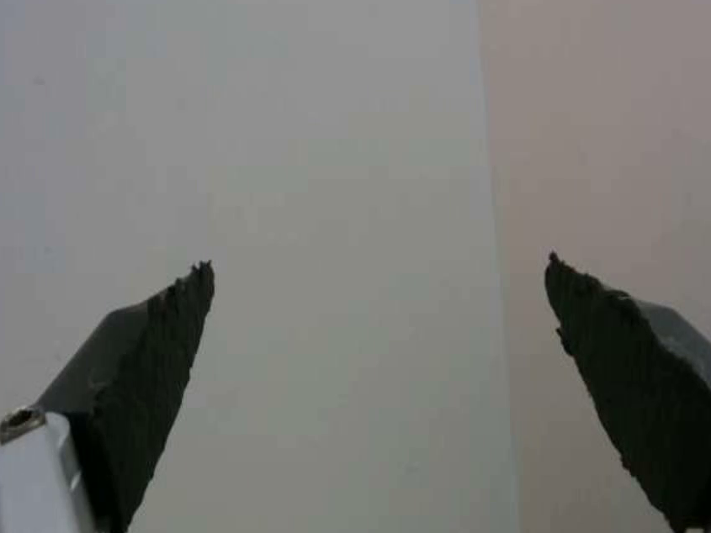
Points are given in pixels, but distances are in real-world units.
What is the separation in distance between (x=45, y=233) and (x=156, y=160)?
23.4 centimetres

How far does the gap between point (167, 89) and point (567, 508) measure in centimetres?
106.3

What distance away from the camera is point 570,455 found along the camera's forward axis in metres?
0.871

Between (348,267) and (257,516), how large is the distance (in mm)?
412

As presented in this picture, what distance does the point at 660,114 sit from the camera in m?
0.964

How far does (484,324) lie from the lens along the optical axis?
885 millimetres

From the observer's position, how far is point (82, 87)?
32.45 inches

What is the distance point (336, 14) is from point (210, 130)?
33.5 cm

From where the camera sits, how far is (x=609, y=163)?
959 millimetres

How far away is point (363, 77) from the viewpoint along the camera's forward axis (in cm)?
91.0

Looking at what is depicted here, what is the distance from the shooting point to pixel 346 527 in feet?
2.620

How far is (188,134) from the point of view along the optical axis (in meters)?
0.843

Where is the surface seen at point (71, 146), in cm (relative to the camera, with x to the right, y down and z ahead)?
(-56.6, -17.9, 80.7)

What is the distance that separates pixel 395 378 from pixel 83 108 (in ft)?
2.483

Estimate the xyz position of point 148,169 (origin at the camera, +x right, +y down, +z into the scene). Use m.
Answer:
(-0.419, -0.147, 0.823)

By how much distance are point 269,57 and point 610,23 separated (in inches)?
31.32

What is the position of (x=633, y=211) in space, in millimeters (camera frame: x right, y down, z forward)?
(639, -95, 954)

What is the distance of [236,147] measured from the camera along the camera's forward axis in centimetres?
85.5
